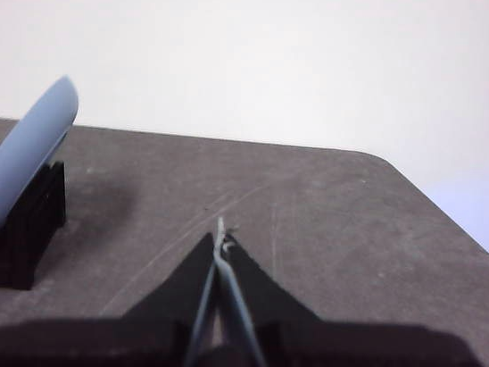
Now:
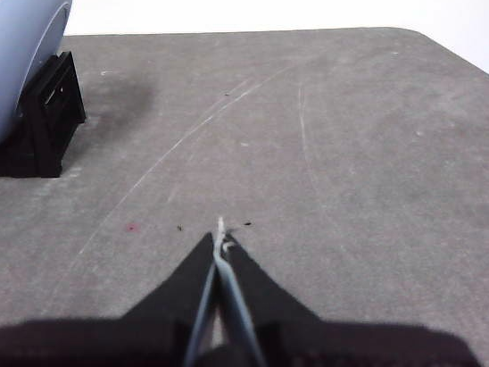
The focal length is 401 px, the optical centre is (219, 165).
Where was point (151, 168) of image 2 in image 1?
[123, 288]
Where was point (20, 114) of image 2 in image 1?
[5, 227]
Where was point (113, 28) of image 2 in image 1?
[105, 122]
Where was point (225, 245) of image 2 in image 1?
on the gripper
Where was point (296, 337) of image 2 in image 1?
on the gripper
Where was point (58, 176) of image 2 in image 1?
[29, 288]
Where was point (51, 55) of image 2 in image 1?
[44, 167]
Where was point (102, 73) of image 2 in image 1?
[88, 171]
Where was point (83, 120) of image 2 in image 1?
[62, 224]
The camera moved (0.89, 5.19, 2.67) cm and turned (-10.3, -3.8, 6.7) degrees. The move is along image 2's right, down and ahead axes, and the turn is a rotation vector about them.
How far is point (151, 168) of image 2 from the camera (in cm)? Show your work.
Match in image 1: (123, 288)
Lens distortion: small
Corrected for the turn = (123, 288) rotated by (10.3, 3.8, -6.7) degrees = (164, 220)
Parallax in y = 220 − 168 = 52 px
Pixels from centre = 220 − 165 = 55 px
Depth = (focal length × move down − pixels from centre × move ahead) ÷ parallax = (401 × 5.19 − 55 × 2.67) ÷ 52 = (2081.19 − 146.85) ÷ 52 = 1934.34 ÷ 52 = 37.2 cm
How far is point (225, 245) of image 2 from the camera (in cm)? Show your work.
Match in image 1: it moves with the camera, so can't triangulate
Estimated depth ≈ 11.8 cm
